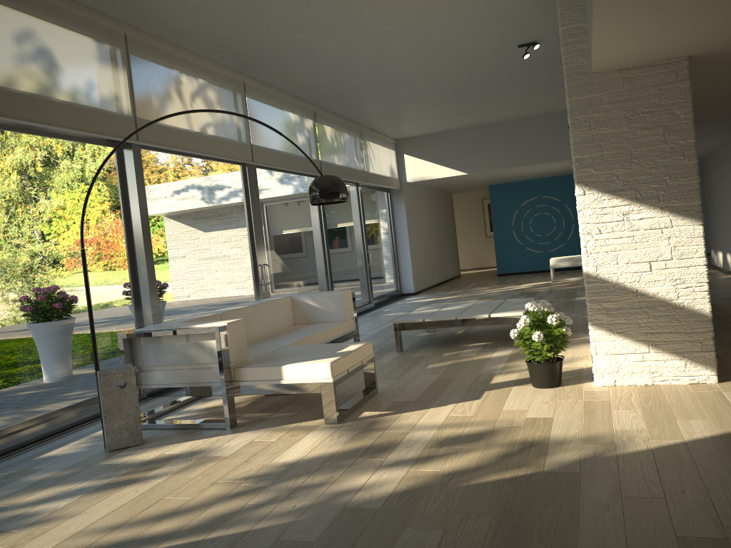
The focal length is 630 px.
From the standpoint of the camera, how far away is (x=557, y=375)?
409 centimetres

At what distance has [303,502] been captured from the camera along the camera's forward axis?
265 centimetres

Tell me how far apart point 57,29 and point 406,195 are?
28.1 ft

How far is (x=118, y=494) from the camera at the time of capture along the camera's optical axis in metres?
2.98

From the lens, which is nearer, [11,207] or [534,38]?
[11,207]

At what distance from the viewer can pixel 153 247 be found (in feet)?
17.5

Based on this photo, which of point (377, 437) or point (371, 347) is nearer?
point (377, 437)

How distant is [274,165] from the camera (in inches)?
291

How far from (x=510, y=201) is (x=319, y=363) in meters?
12.0

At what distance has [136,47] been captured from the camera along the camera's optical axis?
17.2 ft

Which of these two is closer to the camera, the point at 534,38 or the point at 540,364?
the point at 540,364

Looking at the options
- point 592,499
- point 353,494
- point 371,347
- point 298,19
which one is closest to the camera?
point 592,499

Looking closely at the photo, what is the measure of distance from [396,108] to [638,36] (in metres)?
6.38

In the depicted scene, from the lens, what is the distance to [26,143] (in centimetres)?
431

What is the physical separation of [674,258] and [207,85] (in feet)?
14.8

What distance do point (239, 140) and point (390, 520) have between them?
508 cm

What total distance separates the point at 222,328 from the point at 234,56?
3.40m

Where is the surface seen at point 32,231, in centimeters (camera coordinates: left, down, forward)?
(226, -23, 430)

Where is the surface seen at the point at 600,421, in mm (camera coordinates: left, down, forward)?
(-1224, 812, 3303)

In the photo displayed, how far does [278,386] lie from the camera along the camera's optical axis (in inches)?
153

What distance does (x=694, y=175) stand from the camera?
12.3 ft

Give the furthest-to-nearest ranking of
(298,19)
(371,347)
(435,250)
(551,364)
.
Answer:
(435,250)
(298,19)
(371,347)
(551,364)

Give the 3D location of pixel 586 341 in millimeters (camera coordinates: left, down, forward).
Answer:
(-1951, 668, 5589)
